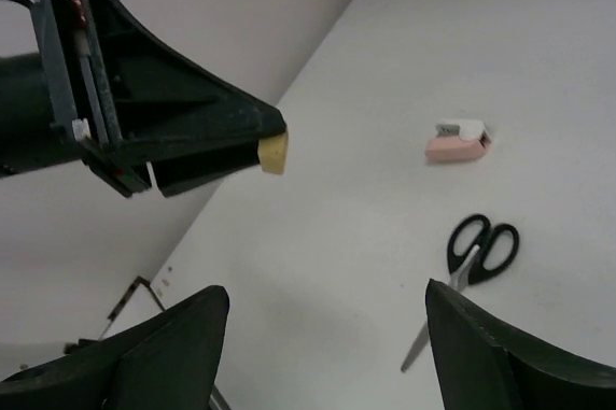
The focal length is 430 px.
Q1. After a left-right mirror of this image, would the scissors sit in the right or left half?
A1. Left

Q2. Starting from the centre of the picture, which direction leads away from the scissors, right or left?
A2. Left

